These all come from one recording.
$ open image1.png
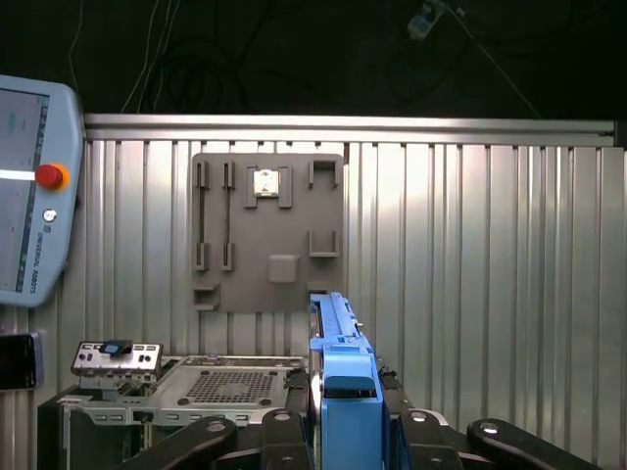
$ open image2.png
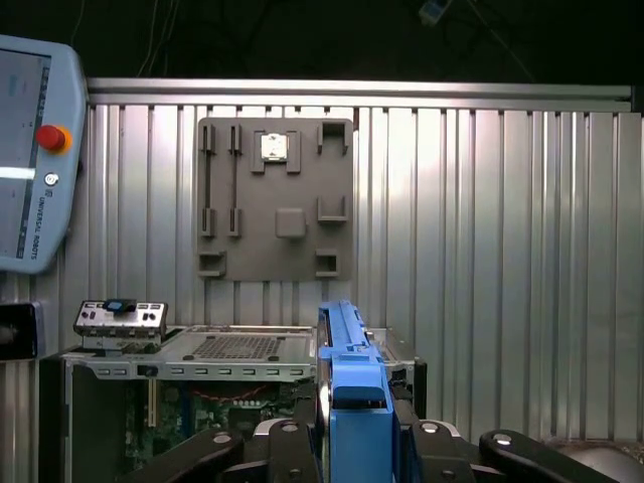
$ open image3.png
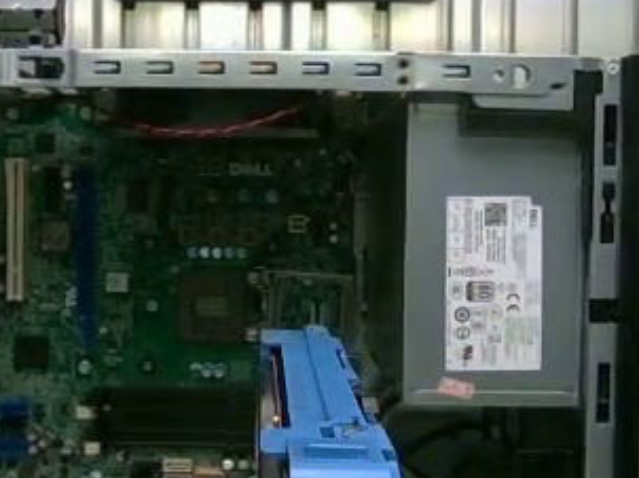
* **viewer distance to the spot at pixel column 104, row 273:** 50 cm
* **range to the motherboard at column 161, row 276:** 50 cm
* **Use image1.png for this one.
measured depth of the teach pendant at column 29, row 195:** 50 cm
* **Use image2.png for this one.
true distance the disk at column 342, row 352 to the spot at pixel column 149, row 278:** 46 cm
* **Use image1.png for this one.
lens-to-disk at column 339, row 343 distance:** 16 cm
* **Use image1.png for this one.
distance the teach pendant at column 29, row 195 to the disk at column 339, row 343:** 52 cm
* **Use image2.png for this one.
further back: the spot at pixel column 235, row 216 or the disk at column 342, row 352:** The spot at pixel column 235, row 216
